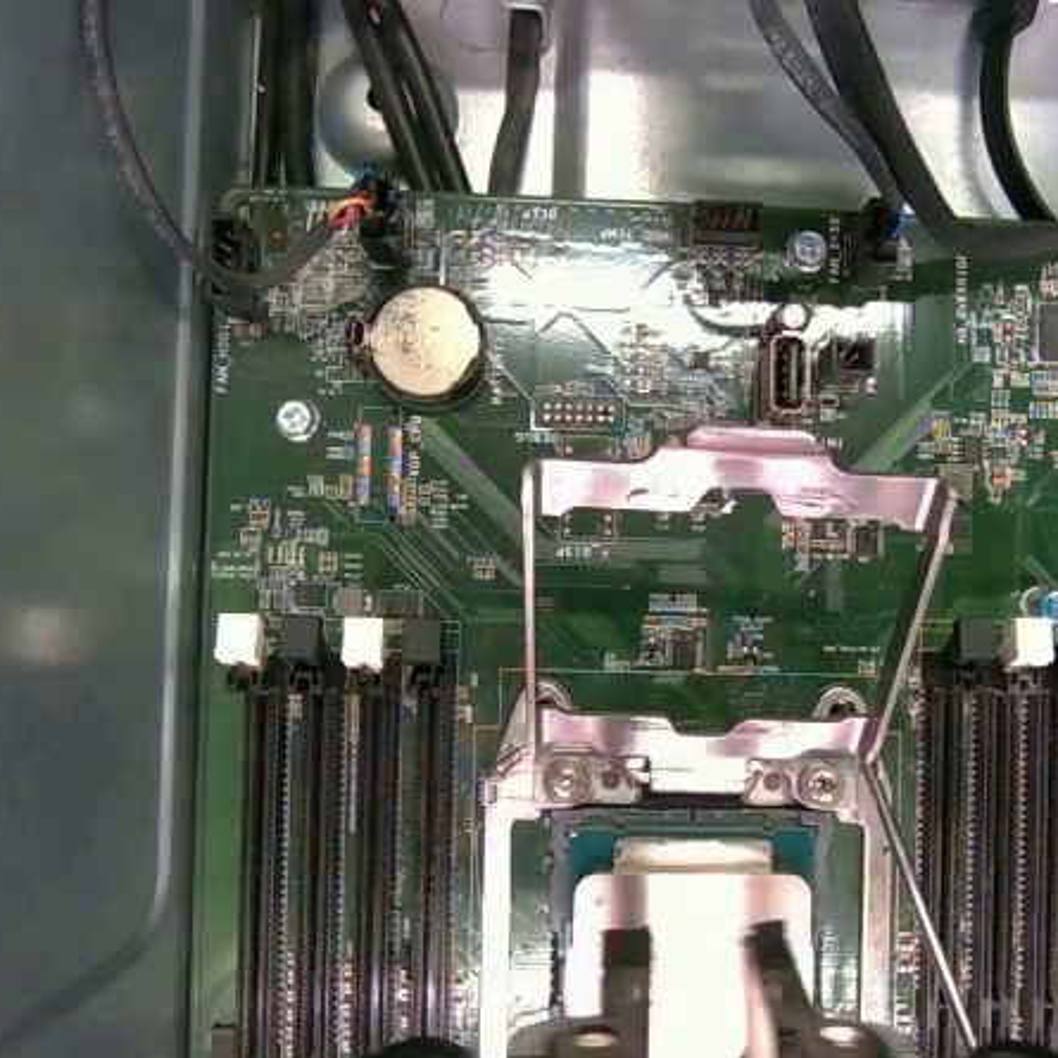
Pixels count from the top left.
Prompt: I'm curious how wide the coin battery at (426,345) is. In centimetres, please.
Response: Approximately 2.3 cm.

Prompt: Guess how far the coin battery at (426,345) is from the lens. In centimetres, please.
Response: Roughly 17.0 cm.

